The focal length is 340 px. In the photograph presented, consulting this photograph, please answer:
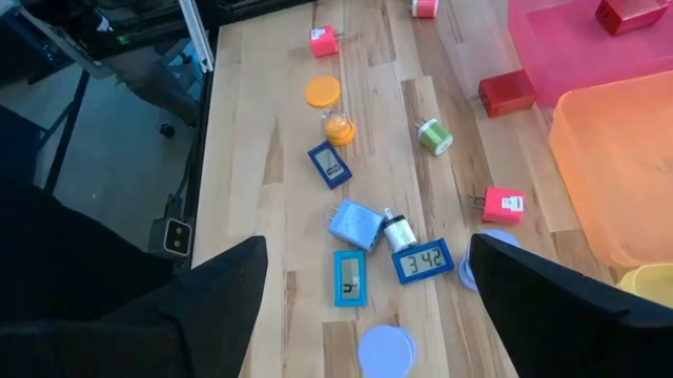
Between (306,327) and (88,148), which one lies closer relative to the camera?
(306,327)

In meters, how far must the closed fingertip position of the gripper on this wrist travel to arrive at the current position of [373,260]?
0.307

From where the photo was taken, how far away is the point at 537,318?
76 millimetres

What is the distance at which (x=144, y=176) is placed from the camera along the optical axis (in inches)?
65.59

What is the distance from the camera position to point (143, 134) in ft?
5.849

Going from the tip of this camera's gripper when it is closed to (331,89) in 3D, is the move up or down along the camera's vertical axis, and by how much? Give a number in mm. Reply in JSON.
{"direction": "up", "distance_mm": 135}

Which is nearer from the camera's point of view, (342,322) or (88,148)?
(342,322)

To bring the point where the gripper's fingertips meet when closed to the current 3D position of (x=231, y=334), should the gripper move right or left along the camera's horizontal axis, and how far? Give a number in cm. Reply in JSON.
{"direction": "left", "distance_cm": 3.6}

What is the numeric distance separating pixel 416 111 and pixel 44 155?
231.7 centimetres

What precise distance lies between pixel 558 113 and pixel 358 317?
1.025 ft

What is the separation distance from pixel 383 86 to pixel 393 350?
1.194ft

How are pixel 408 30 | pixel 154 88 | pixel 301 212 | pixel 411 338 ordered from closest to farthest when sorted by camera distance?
pixel 411 338 < pixel 301 212 < pixel 408 30 < pixel 154 88

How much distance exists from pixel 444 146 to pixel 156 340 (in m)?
0.413

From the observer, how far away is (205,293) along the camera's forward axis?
67 millimetres

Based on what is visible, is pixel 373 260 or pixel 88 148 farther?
pixel 88 148

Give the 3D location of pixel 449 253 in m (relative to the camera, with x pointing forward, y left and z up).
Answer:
(0.379, -0.119, -0.072)

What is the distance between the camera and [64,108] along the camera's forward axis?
2.052m

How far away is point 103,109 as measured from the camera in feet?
6.416

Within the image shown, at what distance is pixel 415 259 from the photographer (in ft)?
1.261

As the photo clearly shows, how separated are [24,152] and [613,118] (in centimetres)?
254.7

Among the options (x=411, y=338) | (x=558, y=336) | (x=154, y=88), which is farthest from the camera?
(x=154, y=88)

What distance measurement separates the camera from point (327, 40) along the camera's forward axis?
524mm

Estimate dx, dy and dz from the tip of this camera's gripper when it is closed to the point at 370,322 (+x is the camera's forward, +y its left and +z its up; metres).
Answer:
(0.272, -0.021, -0.132)

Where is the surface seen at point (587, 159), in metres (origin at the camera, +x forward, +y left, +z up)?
(0.393, -0.286, 0.035)

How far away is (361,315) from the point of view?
15.22 inches

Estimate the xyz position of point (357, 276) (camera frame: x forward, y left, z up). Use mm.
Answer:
(392, -17, -101)

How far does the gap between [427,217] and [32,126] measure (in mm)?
2475
